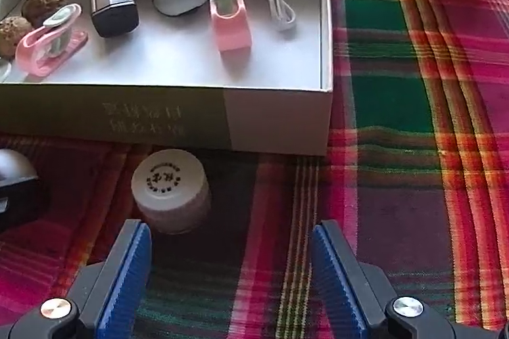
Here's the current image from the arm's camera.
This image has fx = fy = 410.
Q: Does a 6 cm opening suffice to grasp the little round jar across its width? Write 1 for yes and 0 for no.
A: 1
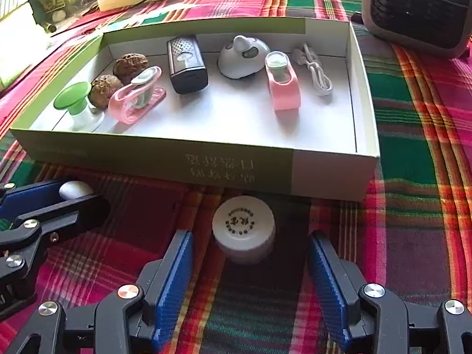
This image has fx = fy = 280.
Q: Does a 1 cm opening suffice to grasp the white round cap across its width? Write 1 for yes and 0 for no.
A: 0
